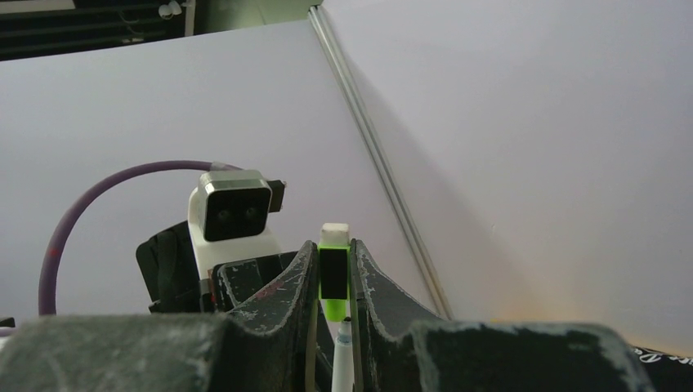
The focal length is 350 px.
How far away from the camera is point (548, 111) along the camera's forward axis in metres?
0.561

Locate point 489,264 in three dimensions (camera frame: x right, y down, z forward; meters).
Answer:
(0.316, 0.145, 0.778)

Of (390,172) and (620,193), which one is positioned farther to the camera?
(390,172)

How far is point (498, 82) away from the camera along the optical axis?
618mm

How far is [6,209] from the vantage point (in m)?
0.633

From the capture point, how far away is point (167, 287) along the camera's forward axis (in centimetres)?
27.5

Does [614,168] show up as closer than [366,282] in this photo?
No

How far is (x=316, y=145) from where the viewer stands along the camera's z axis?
35.81 inches

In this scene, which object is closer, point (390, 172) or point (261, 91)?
point (261, 91)

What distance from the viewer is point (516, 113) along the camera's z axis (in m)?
0.609

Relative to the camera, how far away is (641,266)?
1.710 feet

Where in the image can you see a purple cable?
[148,167]

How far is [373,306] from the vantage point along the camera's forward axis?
0.080 m

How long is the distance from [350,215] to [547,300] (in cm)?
47.3

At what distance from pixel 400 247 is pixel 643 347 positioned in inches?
20.79

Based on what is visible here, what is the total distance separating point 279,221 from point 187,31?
226.5cm

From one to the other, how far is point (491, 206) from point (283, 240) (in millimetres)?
465

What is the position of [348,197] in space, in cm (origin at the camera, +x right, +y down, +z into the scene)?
(0.5, -0.3, 92.0)
